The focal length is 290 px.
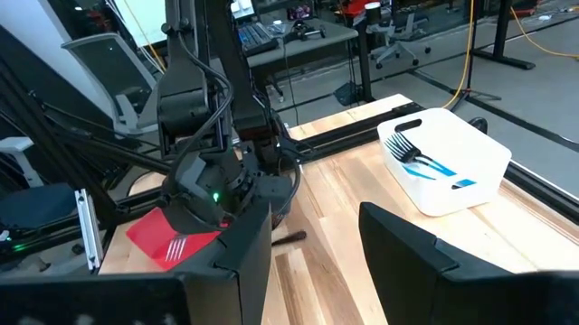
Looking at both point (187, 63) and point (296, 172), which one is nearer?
point (187, 63)

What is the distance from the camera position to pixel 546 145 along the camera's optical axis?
5.775 feet

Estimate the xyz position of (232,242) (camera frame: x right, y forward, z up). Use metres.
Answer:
(-0.015, 0.071, -0.020)

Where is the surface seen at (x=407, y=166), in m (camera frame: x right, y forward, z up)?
(0.208, 0.541, -0.009)

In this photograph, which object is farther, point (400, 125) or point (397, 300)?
point (400, 125)

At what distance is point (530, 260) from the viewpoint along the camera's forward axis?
36.9 cm

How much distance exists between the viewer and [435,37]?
145.73 inches

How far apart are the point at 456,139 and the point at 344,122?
30.5 cm

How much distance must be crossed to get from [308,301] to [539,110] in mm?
2471

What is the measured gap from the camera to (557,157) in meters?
1.665

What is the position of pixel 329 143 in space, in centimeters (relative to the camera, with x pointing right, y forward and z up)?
(8.2, 69.3, 4.5)

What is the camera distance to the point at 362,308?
369 millimetres

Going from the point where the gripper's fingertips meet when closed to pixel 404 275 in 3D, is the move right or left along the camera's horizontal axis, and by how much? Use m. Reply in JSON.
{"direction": "right", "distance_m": 0.017}

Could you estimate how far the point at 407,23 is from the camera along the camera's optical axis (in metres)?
3.249

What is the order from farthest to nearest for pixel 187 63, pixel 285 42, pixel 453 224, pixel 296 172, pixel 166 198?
pixel 285 42 > pixel 296 172 > pixel 453 224 > pixel 187 63 > pixel 166 198

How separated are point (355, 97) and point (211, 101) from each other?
2.669m

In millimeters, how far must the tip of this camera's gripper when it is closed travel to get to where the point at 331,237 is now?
380

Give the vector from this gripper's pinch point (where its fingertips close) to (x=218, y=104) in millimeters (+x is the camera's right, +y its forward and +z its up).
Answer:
(-97, 222, 84)

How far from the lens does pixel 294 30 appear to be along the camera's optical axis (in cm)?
107.6

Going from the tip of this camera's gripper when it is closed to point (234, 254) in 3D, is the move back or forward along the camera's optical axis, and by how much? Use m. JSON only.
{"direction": "back", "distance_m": 0.043}

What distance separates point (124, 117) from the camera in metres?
2.075

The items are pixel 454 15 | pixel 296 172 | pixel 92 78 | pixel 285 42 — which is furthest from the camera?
pixel 454 15

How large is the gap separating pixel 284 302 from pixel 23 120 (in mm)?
514

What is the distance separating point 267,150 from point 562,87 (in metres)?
2.751

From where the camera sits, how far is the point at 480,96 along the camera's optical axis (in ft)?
7.946
